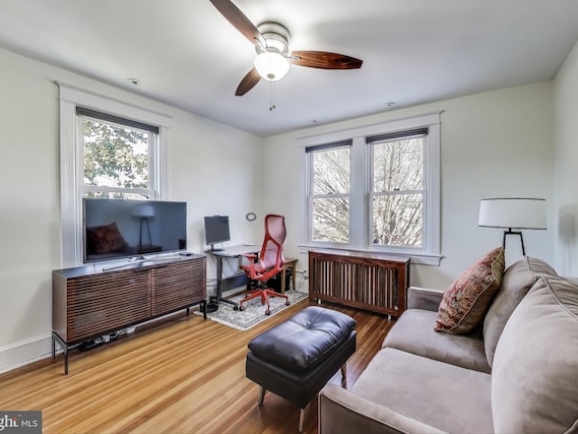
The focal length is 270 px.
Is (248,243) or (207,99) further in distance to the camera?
(248,243)

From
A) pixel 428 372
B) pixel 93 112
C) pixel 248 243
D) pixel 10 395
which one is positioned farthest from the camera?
pixel 248 243

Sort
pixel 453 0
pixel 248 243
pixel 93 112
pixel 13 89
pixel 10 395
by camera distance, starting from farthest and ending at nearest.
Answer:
pixel 248 243 → pixel 93 112 → pixel 13 89 → pixel 10 395 → pixel 453 0

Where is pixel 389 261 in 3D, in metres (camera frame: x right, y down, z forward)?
(1.17, 0.52, 3.05)

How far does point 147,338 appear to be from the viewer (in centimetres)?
267

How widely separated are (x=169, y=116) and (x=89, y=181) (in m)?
1.17

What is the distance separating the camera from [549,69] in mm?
2317

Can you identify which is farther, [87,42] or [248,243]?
[248,243]

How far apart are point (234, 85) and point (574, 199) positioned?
315 centimetres

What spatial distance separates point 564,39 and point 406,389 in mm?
2677

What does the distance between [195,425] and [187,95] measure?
2989mm

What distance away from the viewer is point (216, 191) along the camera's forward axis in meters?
3.89

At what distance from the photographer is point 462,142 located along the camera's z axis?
2.96 m

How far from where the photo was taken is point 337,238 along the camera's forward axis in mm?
3960

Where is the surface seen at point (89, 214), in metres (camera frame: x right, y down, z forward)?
(-1.74, -0.02, 2.38)

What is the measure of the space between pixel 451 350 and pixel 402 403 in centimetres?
58

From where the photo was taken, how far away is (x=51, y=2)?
169cm

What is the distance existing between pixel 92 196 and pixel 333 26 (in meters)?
2.67

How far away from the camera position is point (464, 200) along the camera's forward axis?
116 inches

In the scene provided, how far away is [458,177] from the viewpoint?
2.98 meters

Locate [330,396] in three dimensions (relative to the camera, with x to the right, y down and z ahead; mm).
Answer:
(153, 656, 965)

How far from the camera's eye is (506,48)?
2.04 meters

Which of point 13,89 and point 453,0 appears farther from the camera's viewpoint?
point 13,89
